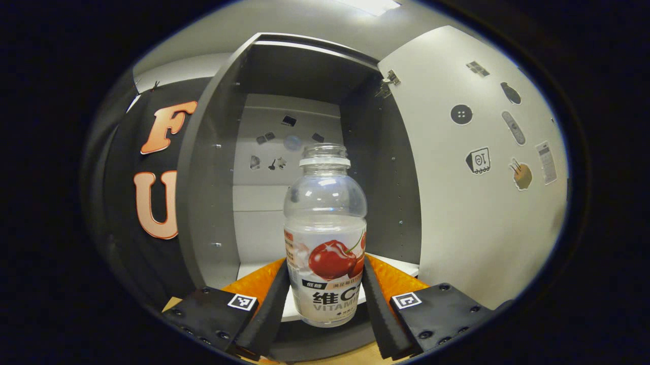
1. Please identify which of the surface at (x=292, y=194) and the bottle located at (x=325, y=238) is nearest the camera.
bottle located at (x=325, y=238)
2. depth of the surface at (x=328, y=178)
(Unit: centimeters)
11.0
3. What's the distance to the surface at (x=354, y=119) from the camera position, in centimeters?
48.3
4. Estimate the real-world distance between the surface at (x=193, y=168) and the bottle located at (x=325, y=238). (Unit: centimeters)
14.8
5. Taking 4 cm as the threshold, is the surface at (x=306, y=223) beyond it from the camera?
Yes.
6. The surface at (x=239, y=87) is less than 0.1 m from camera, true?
No.
